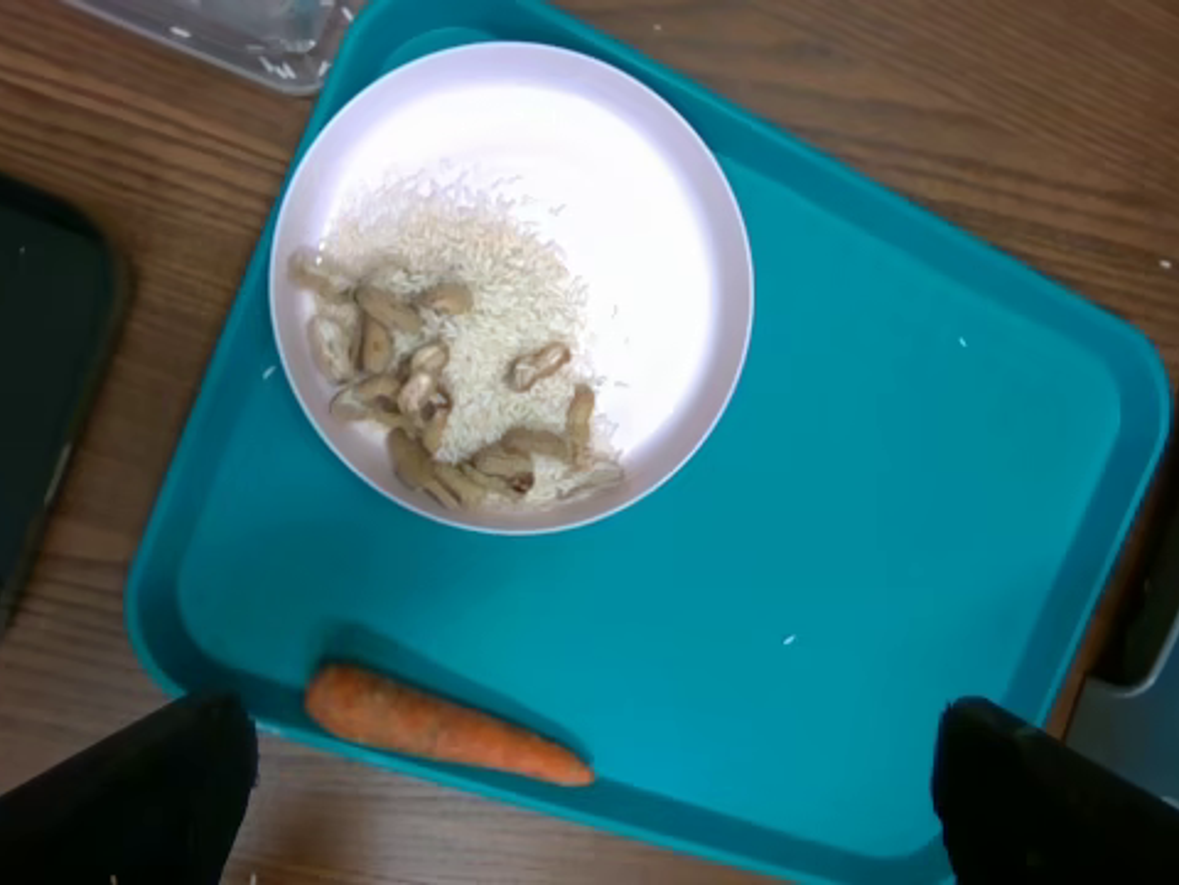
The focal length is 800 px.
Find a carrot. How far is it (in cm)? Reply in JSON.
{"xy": [367, 709], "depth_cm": 30.8}
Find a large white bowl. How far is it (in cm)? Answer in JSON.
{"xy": [526, 109], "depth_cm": 30.9}
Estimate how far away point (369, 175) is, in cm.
30.1
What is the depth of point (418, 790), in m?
0.344
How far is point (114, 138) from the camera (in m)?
0.290
